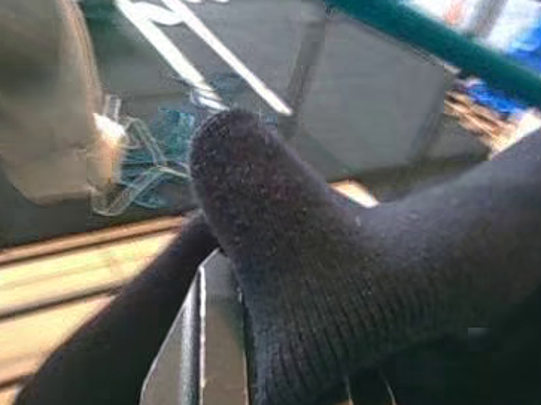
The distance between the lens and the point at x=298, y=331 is 2.7 in.
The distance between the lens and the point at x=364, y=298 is 2.8 in.
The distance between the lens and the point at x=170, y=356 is 2.8 in.
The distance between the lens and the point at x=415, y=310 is 2.9 in.
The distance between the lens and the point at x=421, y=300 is 2.9 in.
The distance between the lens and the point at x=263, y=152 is 3.3 in.
